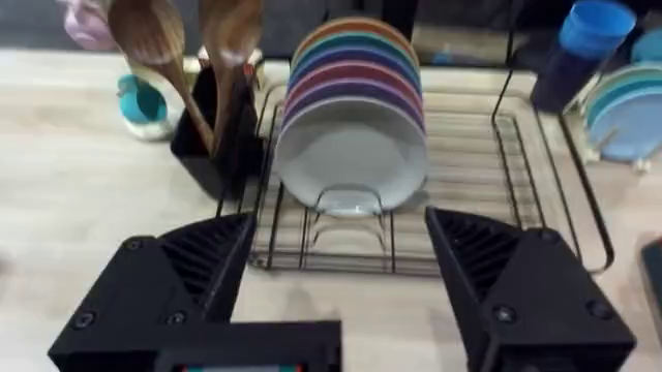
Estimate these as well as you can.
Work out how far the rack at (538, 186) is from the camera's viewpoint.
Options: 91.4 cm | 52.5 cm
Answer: 52.5 cm
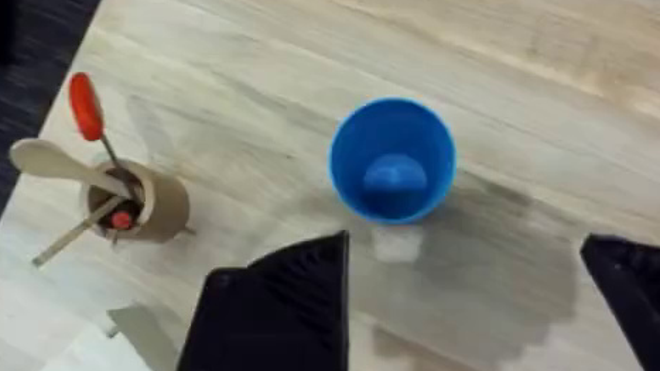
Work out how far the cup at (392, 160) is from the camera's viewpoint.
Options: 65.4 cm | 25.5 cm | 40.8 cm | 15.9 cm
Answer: 40.8 cm
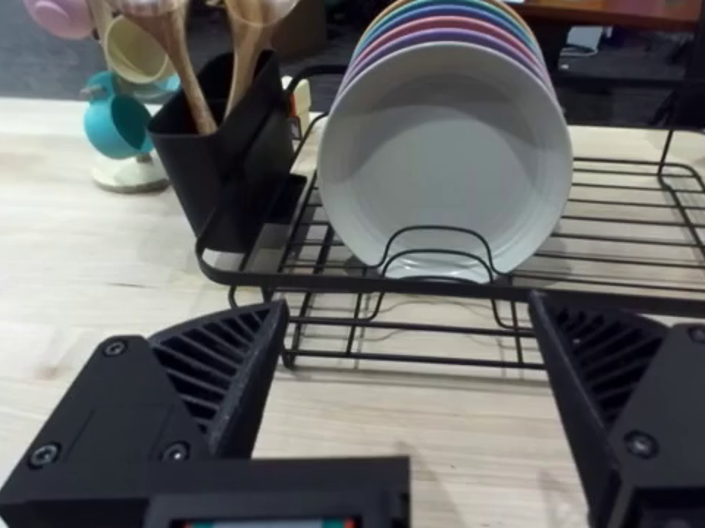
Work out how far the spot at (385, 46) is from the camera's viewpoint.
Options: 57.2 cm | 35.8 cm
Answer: 35.8 cm
